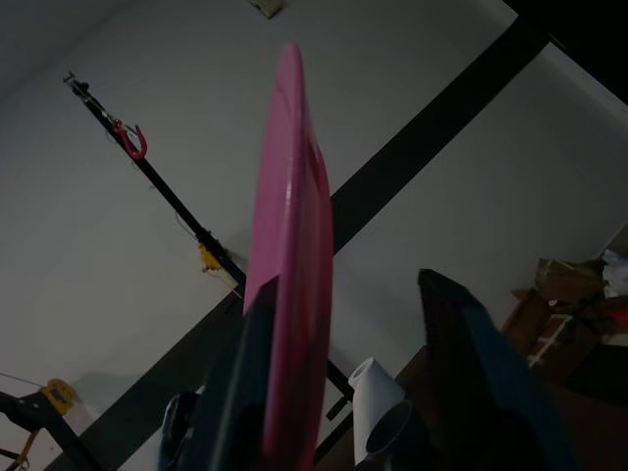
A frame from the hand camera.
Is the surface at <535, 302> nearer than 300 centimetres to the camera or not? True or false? True.
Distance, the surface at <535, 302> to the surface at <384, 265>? 57 centimetres.
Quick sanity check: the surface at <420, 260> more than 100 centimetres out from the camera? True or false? True.
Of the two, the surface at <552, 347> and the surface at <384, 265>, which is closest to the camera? The surface at <552, 347>.
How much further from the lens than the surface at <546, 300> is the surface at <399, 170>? 24 centimetres.
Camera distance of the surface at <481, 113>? 176 centimetres.
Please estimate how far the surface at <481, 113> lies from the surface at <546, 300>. 84 centimetres.
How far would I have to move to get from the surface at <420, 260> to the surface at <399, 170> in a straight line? 40 centimetres.
